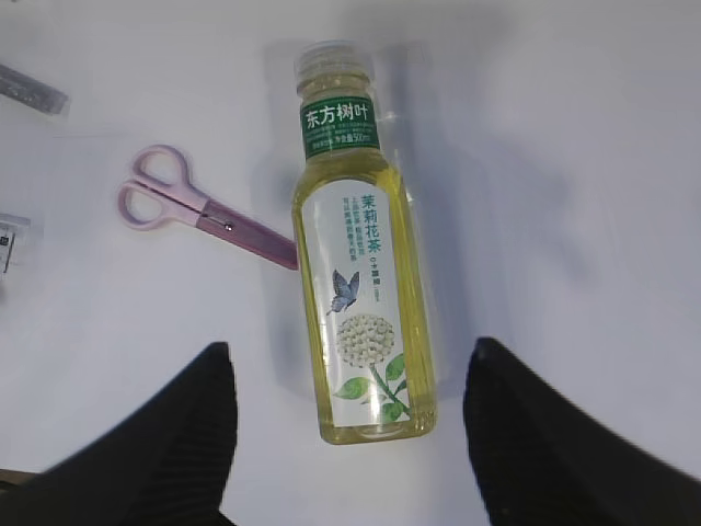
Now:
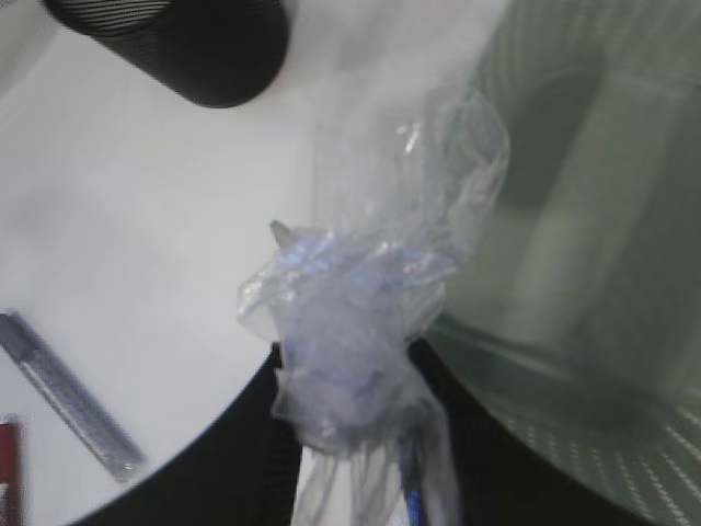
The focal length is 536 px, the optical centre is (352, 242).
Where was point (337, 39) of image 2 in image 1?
out of view
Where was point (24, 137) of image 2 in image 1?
out of view
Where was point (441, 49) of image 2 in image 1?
out of view
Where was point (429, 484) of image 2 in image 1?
on the gripper
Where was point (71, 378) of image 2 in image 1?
out of view
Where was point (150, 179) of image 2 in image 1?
out of view
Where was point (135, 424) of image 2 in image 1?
[35, 73]
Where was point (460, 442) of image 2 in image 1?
on the gripper
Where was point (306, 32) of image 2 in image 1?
out of view
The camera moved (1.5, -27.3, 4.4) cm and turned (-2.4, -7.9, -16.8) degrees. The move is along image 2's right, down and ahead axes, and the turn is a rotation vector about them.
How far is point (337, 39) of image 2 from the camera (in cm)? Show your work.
Match in image 1: out of view, so can't triangulate
Depth ≈ 30.0 cm
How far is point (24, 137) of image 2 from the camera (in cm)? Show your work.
Match in image 1: out of view, so can't triangulate
Depth ≈ 33.9 cm
